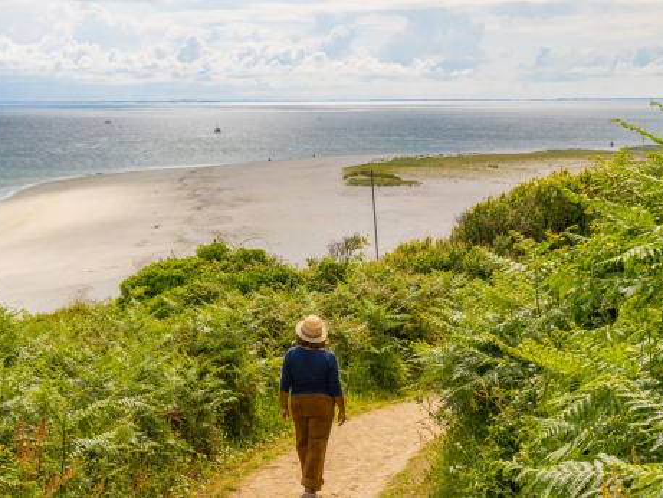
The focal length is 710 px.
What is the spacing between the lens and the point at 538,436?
3708mm

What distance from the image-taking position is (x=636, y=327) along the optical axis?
394 centimetres

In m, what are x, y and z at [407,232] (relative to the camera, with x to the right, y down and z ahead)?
(3.79, -0.84, 36.42)

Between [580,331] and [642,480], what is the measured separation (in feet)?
6.72

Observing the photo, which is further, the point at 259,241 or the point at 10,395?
the point at 259,241

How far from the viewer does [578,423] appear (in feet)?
11.5

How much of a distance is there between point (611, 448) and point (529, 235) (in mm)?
16382

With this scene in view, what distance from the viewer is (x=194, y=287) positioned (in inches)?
590

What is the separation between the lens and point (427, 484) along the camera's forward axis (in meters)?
7.26

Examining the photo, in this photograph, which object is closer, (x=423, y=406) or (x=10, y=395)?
(x=10, y=395)

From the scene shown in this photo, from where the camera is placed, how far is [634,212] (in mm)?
4159

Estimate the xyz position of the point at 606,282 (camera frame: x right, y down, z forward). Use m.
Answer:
(1.50, 0.19, 4.06)

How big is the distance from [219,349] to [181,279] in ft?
26.1

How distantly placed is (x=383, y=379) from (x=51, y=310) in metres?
16.5

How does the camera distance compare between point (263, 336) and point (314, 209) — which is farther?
point (314, 209)

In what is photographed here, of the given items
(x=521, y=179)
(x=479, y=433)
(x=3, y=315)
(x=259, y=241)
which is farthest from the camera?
(x=521, y=179)

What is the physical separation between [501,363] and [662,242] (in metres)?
3.16

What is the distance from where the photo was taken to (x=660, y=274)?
3.62 m

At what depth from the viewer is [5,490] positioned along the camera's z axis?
5.00m

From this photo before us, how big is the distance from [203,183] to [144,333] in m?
51.6

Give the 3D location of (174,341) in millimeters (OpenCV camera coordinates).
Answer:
(-2183, 1289, 9722)

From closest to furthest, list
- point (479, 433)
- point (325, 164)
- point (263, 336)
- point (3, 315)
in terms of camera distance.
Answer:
point (479, 433), point (3, 315), point (263, 336), point (325, 164)

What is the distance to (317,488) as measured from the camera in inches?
290
